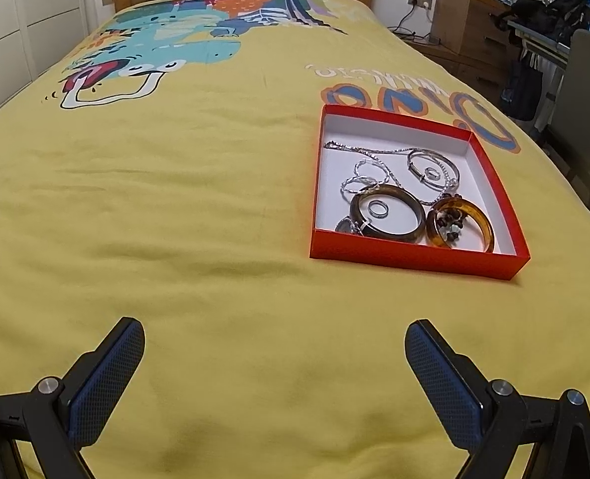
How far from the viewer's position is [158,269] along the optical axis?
227mm

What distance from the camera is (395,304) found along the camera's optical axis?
21.5 cm

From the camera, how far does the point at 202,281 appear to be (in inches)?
8.75

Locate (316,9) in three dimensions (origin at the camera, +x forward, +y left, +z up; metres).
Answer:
(1.073, -0.111, 1.005)

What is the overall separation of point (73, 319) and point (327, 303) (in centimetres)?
19.8

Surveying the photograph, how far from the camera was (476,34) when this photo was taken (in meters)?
1.211

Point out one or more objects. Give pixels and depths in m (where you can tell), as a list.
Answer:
- silver bracelet (433, 162)
- red box (410, 260): 0.231 m
- yellow bedspread (194, 201): 0.277 m
- dark bangle (388, 211)
- amber bangle (477, 216)

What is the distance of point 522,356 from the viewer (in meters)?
0.185

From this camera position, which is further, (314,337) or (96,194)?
(96,194)

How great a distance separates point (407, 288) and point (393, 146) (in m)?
0.207

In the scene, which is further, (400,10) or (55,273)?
(400,10)

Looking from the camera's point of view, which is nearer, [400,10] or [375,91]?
[375,91]

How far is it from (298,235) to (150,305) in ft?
0.433

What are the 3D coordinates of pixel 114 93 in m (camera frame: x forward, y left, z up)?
(0.455, 0.333, 0.274)

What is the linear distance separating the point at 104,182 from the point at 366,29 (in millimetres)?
1163

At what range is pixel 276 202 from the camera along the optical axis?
281 millimetres

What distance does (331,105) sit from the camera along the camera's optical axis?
348 millimetres

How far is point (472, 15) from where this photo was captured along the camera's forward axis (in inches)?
44.32
